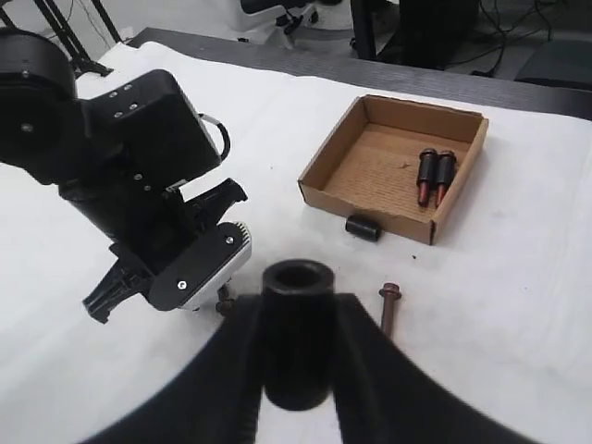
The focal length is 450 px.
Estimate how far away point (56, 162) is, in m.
0.282
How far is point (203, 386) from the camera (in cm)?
7.6
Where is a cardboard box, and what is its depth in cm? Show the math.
Position in the image: (363, 171)
Opposite edges: (327, 137), (464, 182)
Apparent size = sqrt((464 - 327)^2 + (182 - 137)^2) = 144 px
True size: about 15.8 cm
Depth = focal length * true size / apparent size = 450 * 15.8 / 144 = 49.4 cm
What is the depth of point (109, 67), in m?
0.812
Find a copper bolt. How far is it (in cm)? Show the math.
Position in the image: (389, 291)
Opposite edges: (389, 283), (392, 329)
Apparent size = sqrt((392 - 389)^2 + (329 - 283)^2) = 46 px
True size: about 4.1 cm
Depth = focal length * true size / apparent size = 450 * 4.1 / 46 = 40.1 cm
